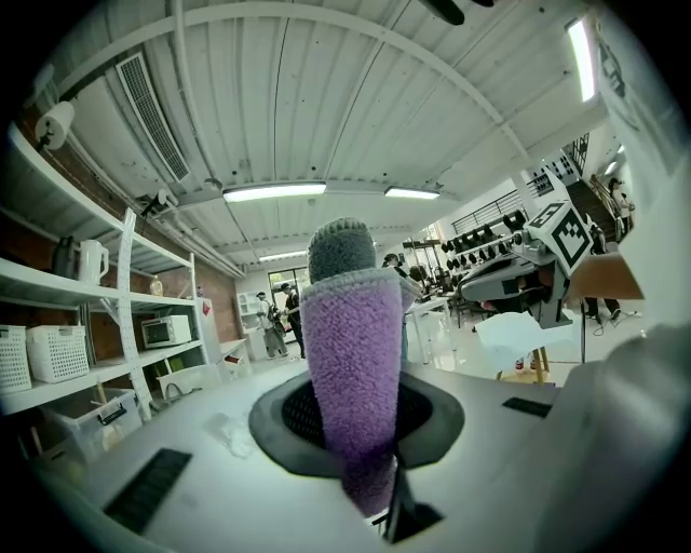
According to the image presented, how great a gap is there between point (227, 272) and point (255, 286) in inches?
39.62

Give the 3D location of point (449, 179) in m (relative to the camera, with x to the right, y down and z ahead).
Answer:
(2.070, -2.000, 2.755)

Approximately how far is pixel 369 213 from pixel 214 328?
3787mm

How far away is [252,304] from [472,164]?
6408 mm

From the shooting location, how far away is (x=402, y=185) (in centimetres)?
276.4

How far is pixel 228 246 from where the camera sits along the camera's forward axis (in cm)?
329.4

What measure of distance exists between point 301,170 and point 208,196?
50.18 inches

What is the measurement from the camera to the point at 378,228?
4.76 metres

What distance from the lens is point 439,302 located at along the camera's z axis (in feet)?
6.70

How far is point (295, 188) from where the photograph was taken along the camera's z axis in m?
1.72

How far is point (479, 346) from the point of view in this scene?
5.867 feet

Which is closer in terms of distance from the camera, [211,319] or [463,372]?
[463,372]

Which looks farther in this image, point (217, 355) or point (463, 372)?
point (217, 355)

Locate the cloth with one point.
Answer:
(356, 356)

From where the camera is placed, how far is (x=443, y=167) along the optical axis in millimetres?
2358

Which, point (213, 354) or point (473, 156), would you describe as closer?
point (213, 354)

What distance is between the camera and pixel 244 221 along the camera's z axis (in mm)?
2697

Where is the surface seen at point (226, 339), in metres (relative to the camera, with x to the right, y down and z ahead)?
(-2.882, 1.479, 3.172)
